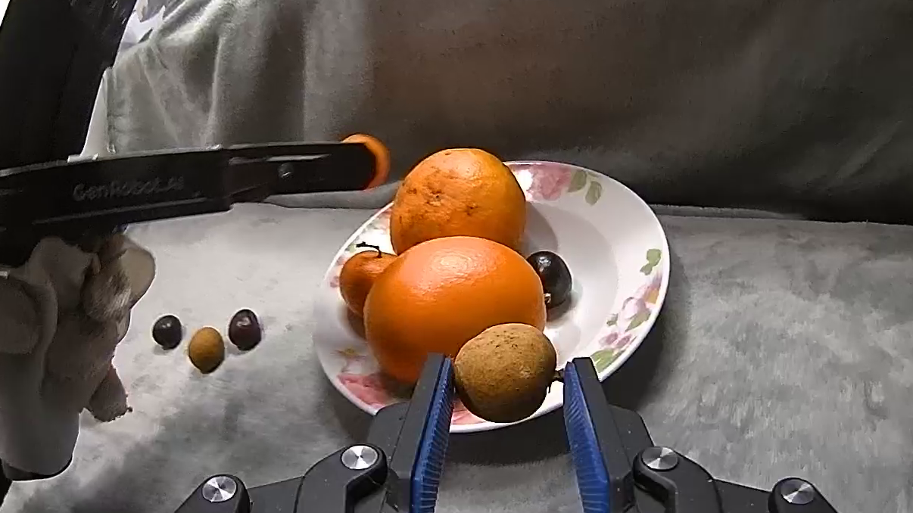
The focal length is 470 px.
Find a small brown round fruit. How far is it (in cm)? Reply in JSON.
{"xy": [506, 366], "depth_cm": 11.1}
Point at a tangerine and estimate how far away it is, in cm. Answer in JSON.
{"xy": [451, 287], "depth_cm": 17.0}
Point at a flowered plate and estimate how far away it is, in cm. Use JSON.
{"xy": [585, 216], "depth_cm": 25.4}
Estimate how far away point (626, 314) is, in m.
0.191
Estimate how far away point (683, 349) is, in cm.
19.6
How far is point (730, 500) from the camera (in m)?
0.066
